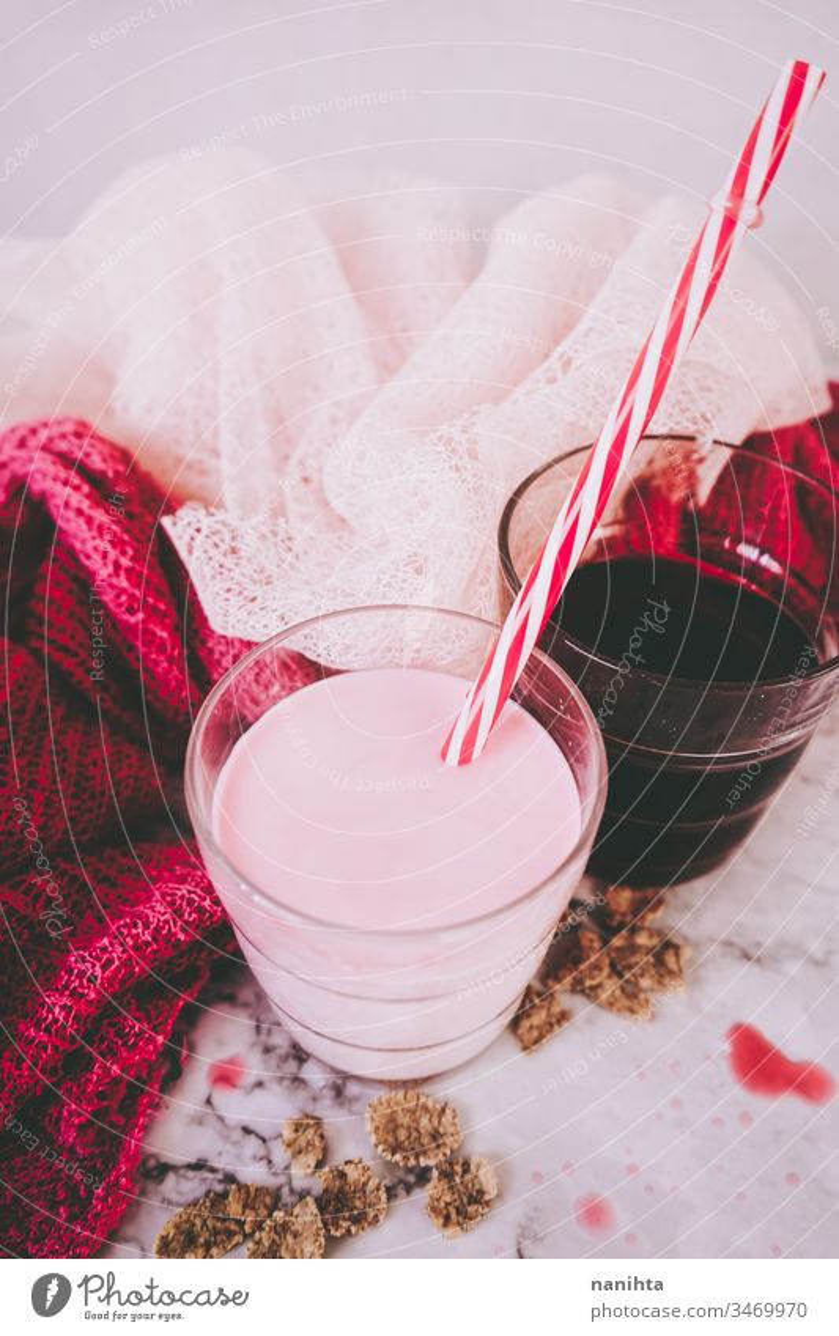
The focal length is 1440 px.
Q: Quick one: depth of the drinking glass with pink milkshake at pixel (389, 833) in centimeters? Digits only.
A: 31.2
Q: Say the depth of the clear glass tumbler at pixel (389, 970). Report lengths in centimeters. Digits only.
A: 28.7
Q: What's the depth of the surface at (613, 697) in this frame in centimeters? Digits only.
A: 32.5
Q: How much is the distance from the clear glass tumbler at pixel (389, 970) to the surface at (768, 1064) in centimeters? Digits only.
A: 10.6
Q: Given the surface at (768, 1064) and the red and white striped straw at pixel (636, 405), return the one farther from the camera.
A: surface at (768, 1064)
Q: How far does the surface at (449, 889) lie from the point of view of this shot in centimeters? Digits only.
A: 30.3
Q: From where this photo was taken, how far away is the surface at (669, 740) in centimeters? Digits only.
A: 32.7
